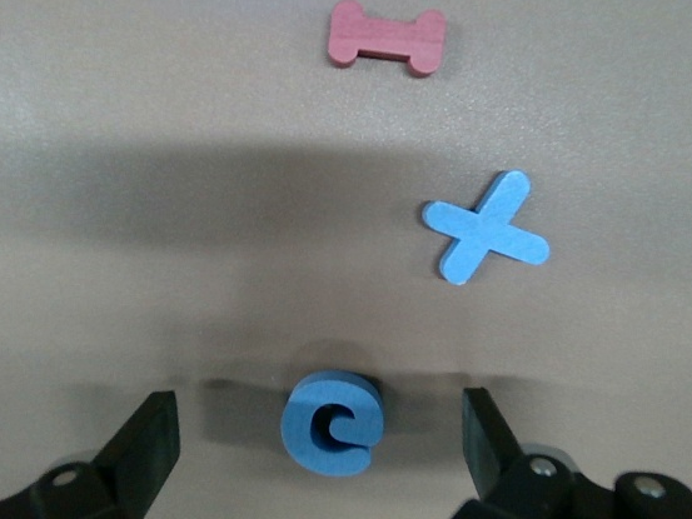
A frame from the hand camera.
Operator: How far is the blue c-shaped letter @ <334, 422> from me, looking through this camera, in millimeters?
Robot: roughly 148 mm
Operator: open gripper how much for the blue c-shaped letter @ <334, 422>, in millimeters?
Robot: roughly 31 mm
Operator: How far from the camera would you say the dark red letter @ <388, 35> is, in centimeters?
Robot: roughly 13.4 cm
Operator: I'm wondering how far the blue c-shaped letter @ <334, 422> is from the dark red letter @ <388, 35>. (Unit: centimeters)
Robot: roughly 11.5 cm
